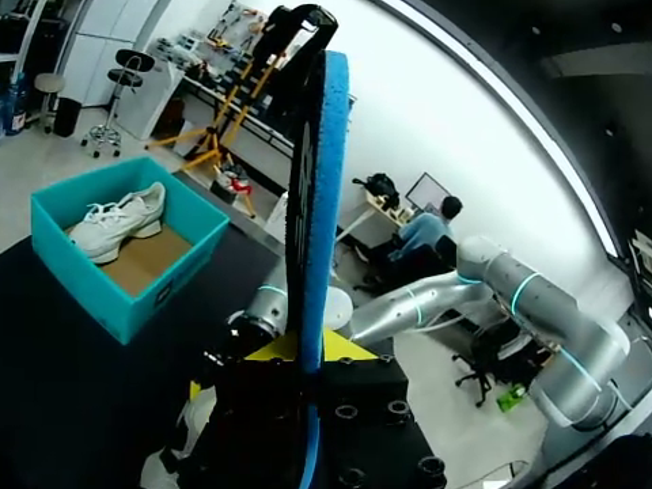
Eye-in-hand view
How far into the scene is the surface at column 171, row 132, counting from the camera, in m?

Around 2.65 m

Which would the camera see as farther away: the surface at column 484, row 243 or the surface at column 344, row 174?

The surface at column 344, row 174

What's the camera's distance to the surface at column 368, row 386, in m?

Around 0.08 m

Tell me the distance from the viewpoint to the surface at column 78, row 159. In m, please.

Around 1.52 m

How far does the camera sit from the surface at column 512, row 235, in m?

Around 3.07 m

